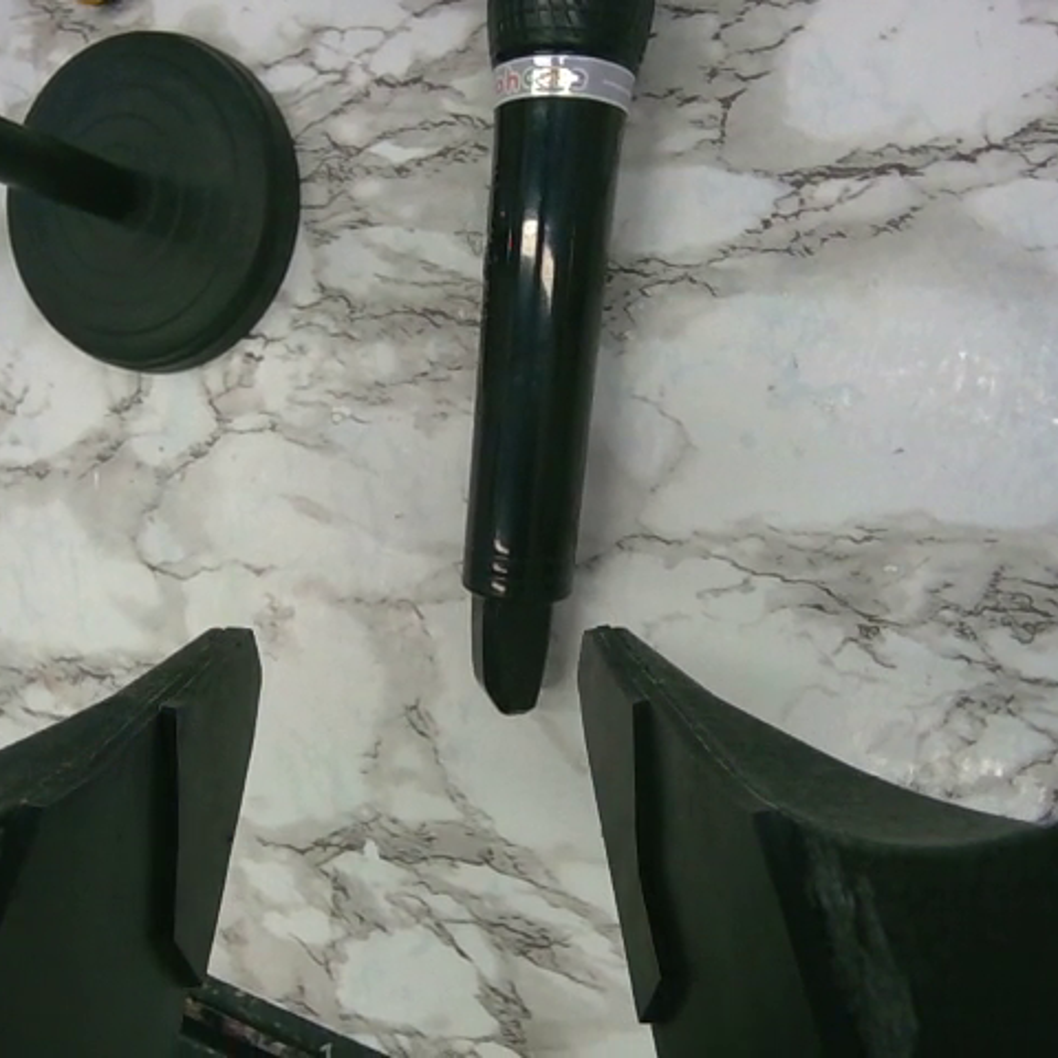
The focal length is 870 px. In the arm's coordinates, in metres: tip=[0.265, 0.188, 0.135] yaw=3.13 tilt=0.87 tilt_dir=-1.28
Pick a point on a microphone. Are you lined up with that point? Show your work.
Microphone: at (567, 56)
Where the gripper would land if it went straight down: (546, 586)
Error right in the picture ~ 0.011 m
Error up in the picture ~ 0.132 m
Picture right, in the arm's axes = (cos(yaw), sin(yaw)) = (cos(3.13), sin(3.13)) = (-1.000, 0.012)
Picture up, in the arm's axes = (-sin(yaw), cos(yaw)) = (-0.012, -1.000)
Move = error right * picture right + error up * picture up = 0.011 * (-1.000, 0.012) + 0.132 * (-0.012, -1.000) = (-0.013, -0.132) m
Target = tip + move = (0.265, 0.188) + (-0.013, -0.132) = (0.252, 0.056) m
Length of the move = sqrt((-0.013)**2 + (-0.132)**2) = 0.133 m
Lined up (within 0.02 m)? 0.133 >= 0.02, so no
